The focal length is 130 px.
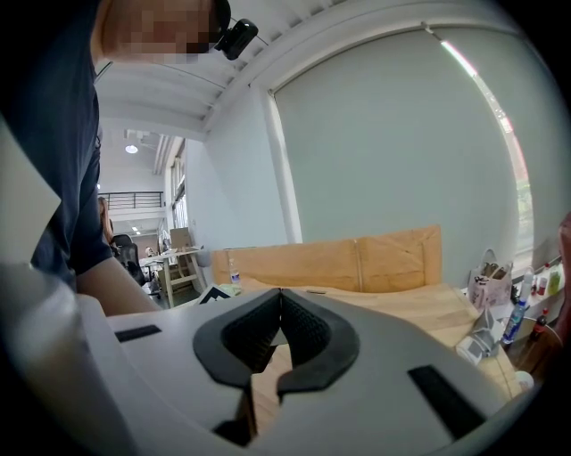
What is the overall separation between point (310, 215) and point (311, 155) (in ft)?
1.529

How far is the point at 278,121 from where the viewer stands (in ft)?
3.607

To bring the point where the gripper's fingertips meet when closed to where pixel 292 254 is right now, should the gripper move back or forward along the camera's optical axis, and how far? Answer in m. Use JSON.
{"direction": "forward", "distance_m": 0.765}

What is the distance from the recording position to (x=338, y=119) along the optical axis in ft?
2.648

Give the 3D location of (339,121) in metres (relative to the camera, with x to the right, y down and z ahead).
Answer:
(0.400, -0.763, 0.806)

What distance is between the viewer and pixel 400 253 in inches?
20.41

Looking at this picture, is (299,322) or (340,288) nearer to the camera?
(299,322)

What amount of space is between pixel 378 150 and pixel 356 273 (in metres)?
0.766

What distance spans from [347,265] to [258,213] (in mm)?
779

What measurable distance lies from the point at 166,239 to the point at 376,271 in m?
6.406

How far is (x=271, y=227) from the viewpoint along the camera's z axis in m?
1.031

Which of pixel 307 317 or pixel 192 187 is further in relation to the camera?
pixel 192 187

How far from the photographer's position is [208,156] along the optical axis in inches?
66.92

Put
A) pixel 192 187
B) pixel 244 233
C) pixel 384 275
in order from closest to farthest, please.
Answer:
1. pixel 384 275
2. pixel 244 233
3. pixel 192 187

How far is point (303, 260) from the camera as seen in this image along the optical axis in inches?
32.41

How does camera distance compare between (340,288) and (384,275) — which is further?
(340,288)

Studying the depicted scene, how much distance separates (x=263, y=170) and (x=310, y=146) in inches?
16.61

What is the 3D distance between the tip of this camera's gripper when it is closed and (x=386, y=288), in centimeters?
73.3

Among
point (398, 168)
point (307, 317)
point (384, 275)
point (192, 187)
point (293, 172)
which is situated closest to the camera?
point (307, 317)

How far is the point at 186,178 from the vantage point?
2.478 metres

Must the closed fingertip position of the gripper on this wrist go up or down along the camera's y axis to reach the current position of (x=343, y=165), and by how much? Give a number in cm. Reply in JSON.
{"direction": "up", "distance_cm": 46.7}

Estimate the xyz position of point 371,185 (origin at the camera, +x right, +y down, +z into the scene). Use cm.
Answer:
(54.8, -25.2, 75.1)

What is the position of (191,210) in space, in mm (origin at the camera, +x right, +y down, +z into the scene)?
(-1773, -282, 2261)

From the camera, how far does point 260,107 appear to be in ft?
3.336

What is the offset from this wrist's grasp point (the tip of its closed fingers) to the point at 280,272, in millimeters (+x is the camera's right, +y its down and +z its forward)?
(-23, 281, 828)

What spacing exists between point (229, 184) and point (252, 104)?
88.5 cm

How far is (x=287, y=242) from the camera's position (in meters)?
0.950
